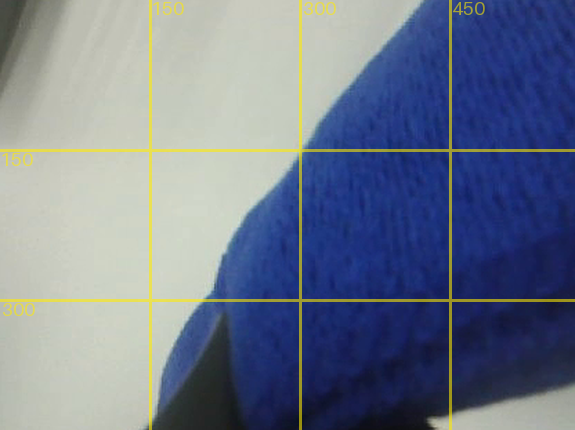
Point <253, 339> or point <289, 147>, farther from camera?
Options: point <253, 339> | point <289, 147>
point <289, 147>
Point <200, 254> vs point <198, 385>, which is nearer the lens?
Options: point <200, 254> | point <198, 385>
point <198, 385>
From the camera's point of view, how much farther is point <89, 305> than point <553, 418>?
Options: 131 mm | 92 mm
131 mm
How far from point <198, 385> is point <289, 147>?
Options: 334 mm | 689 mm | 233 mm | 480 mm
233 mm
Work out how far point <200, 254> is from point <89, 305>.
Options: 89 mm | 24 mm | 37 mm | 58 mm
89 mm
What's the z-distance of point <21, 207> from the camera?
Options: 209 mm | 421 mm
421 mm
